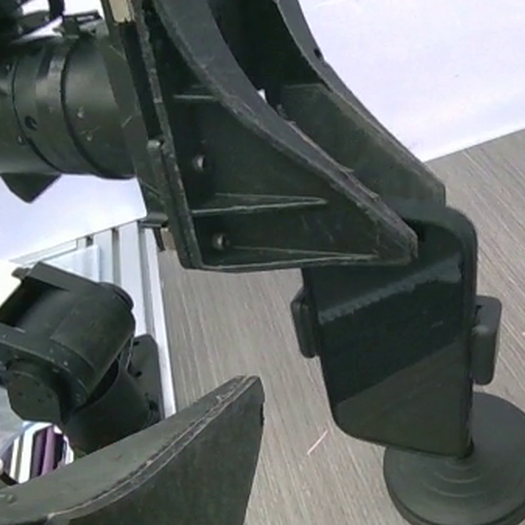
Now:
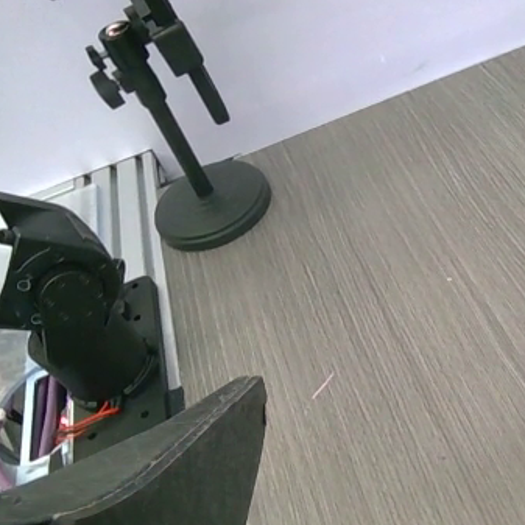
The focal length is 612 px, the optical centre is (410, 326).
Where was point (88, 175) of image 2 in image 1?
[90, 236]
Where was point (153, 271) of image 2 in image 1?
[154, 330]
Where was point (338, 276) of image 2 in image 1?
hidden
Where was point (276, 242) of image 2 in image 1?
[273, 306]
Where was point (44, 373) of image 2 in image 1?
[42, 425]
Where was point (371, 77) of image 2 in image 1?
hidden
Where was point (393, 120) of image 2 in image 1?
hidden
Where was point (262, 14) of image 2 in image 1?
hidden
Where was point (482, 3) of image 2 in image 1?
[465, 96]
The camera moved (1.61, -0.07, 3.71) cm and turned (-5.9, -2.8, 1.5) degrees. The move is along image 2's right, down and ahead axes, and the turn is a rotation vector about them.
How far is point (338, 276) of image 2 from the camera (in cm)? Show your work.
In image 1: hidden, so can't triangulate
Depth by eye ≈ 49.4 cm
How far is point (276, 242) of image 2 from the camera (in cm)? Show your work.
In image 1: (273, 306)
Lens distortion: small
Without the rotation = (273, 306) rotated by (5.9, 2.8, -1.5) degrees = (302, 246)
Disparity in x = 302 - 276 = 26 px
Pixels from centre = 302 - 410 = -108 px
Depth = (focal length × move right - pixels from centre × move ahead) / disparity = (612 × 1.61 - (-108) × 3.71) / 26 = (985.32 - (-400.68)) / 26 = 1386 / 26 = 53.3 cm
